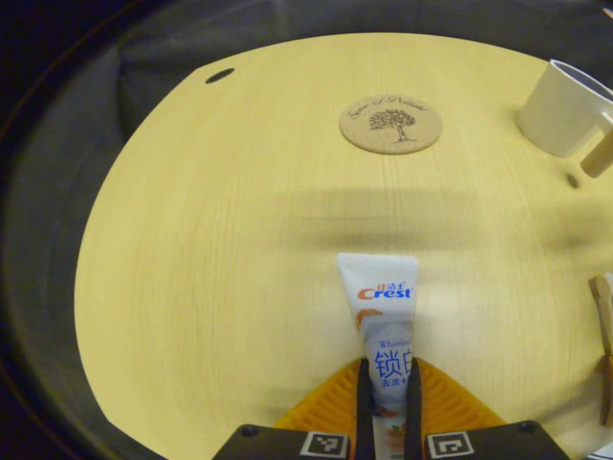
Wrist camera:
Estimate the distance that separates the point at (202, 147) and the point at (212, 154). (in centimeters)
Approximately 2.8 centimeters.
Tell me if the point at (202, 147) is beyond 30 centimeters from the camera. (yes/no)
No
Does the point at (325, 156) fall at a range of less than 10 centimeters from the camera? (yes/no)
No
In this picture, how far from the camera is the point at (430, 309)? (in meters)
Close to 0.124 meters.
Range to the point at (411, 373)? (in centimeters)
Approximately 9.8 centimeters.
